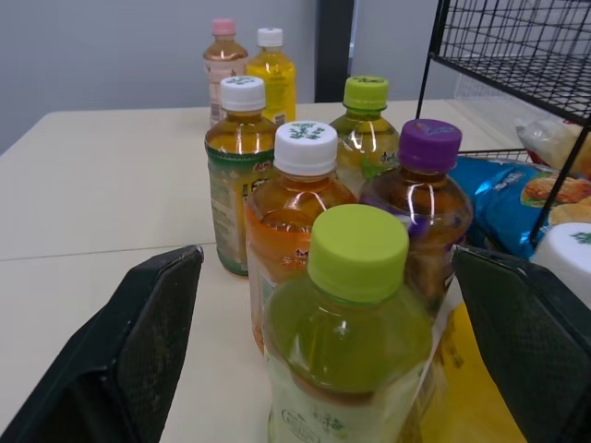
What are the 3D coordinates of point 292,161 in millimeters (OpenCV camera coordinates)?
(-2, -28, 168)

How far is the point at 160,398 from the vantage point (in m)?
0.070

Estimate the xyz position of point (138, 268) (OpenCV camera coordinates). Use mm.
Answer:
(-34, 10, 78)

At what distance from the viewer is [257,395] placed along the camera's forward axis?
0.224m

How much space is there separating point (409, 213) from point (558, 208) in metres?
0.132

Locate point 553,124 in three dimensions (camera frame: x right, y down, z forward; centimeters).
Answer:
(24.2, -9.2, 33.9)

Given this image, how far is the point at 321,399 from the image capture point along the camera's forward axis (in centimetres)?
11.6

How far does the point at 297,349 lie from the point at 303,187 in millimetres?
83

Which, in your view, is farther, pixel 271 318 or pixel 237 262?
pixel 237 262

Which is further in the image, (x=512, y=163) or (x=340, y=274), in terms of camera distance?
(x=512, y=163)

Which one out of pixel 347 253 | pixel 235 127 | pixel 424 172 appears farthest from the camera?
pixel 235 127

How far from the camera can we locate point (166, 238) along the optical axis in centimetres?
34.6

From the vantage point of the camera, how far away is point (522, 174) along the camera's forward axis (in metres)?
0.279

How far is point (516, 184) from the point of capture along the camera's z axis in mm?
272

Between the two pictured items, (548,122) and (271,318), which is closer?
(271,318)

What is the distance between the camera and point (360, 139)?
252 millimetres

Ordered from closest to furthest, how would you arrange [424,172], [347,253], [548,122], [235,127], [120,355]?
[120,355], [347,253], [424,172], [235,127], [548,122]

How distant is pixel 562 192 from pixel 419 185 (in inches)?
5.76

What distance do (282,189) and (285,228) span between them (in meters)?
0.020

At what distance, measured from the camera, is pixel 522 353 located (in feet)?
0.235

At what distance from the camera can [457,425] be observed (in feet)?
0.450

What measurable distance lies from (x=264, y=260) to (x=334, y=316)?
0.274 ft
